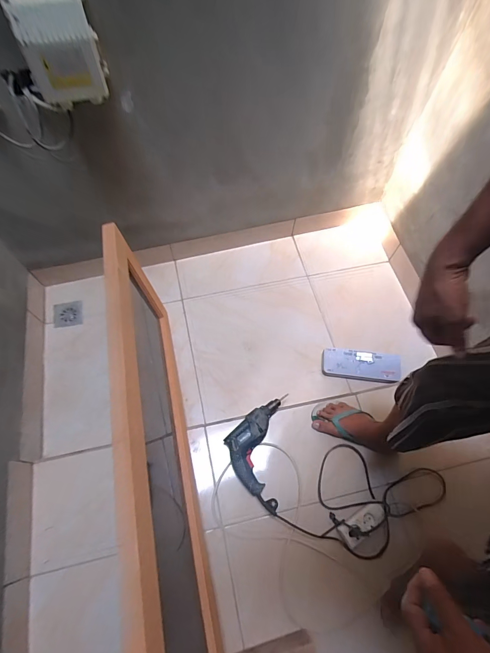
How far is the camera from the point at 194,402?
3.525 feet

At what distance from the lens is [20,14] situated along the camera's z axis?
2.104 feet

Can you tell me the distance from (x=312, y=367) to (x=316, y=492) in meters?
0.42

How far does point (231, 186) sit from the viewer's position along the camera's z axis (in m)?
1.17

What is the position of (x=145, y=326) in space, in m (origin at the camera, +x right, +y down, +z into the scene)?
(-0.323, 0.005, 1.095)

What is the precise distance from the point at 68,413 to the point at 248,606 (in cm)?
77.2

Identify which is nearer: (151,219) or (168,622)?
(168,622)

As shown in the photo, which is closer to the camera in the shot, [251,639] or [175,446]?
[251,639]

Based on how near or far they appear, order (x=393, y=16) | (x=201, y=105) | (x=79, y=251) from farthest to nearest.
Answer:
(x=79, y=251), (x=201, y=105), (x=393, y=16)

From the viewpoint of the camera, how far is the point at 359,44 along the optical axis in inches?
33.51

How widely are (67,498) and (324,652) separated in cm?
78.6

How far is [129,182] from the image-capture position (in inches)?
41.53

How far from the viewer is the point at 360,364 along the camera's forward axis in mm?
1125

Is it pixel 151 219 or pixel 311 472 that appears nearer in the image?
pixel 311 472

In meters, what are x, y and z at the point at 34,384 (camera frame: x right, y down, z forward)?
(-0.652, 0.183, 1.025)

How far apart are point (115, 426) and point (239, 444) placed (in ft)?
1.31

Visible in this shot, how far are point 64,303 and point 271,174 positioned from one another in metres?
0.89

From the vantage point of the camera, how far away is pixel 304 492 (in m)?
0.93

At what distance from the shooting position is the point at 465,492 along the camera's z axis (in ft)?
3.21

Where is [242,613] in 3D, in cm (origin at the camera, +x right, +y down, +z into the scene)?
(-0.6, 71.8, 78.2)

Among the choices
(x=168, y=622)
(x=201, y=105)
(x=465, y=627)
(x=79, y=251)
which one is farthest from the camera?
(x=79, y=251)

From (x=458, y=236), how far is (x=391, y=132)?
0.87m

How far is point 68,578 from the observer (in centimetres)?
82.2
